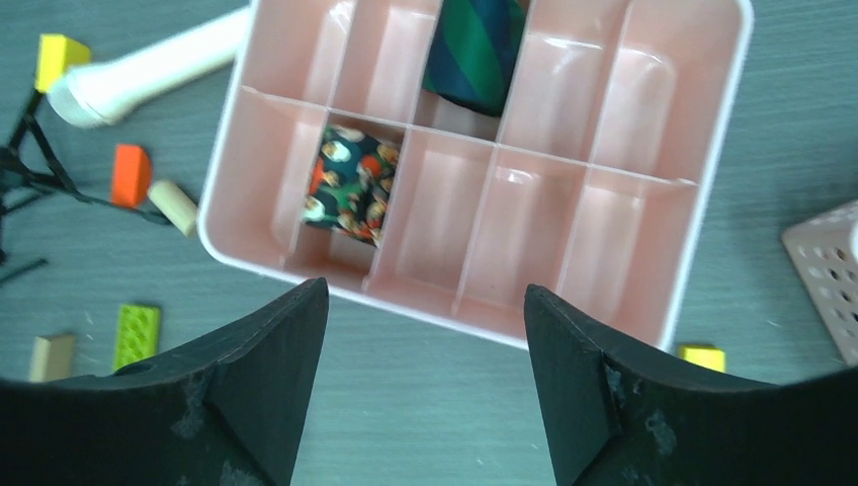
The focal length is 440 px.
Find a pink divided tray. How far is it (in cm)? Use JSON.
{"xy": [549, 196], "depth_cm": 33.5}
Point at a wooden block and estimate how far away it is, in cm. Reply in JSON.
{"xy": [55, 346], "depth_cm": 38.7}
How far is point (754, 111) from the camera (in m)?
0.322
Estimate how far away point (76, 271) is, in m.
0.406
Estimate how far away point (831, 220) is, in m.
0.265
